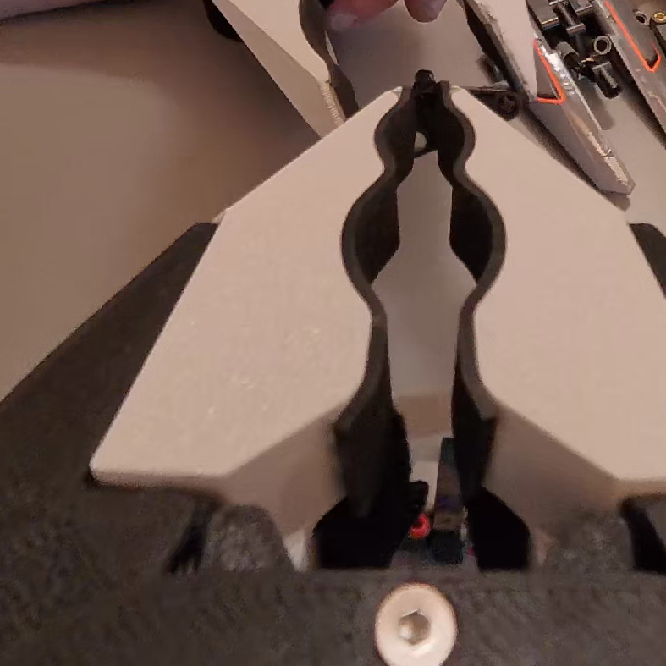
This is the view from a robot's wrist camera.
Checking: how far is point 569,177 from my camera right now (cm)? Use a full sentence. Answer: From the lens, point 569,177 is about 9.8 cm away.
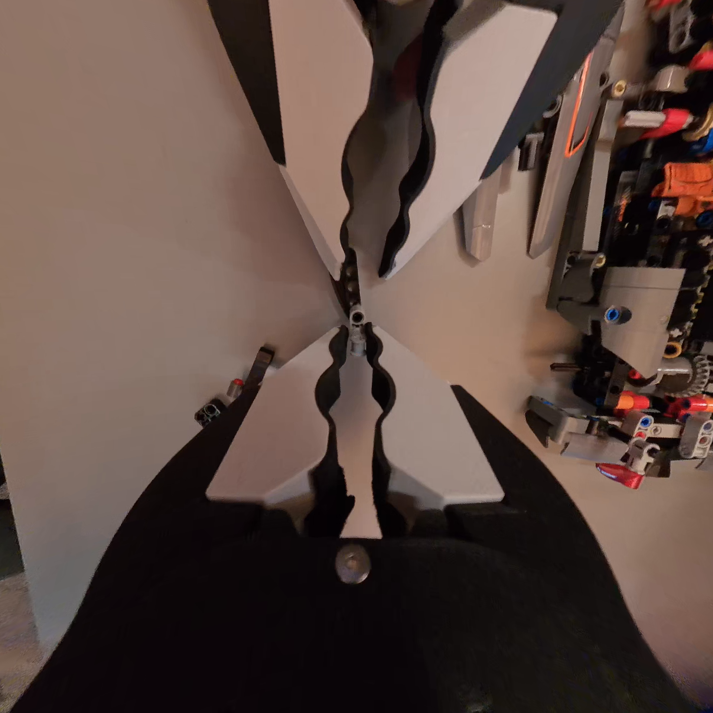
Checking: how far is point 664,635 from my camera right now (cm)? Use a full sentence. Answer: From the lens, point 664,635 is about 24.4 cm away.
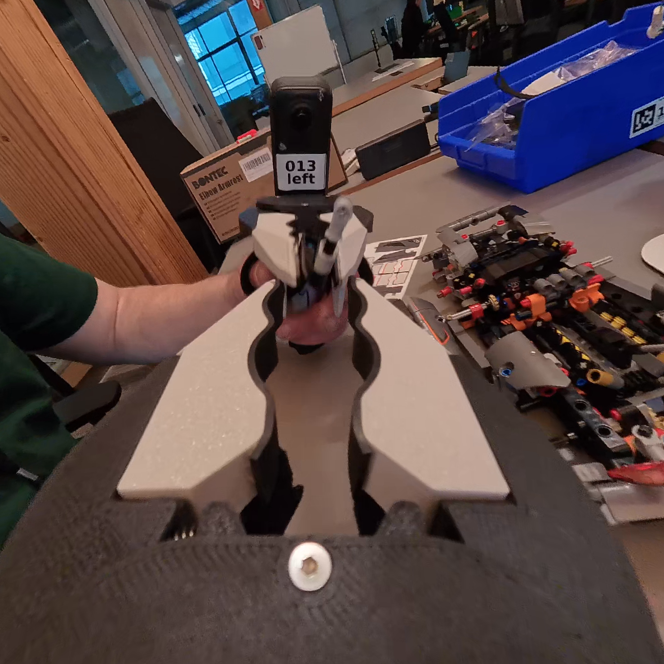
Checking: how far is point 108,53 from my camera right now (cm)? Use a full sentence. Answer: From the lens, point 108,53 is about 364.9 cm away.
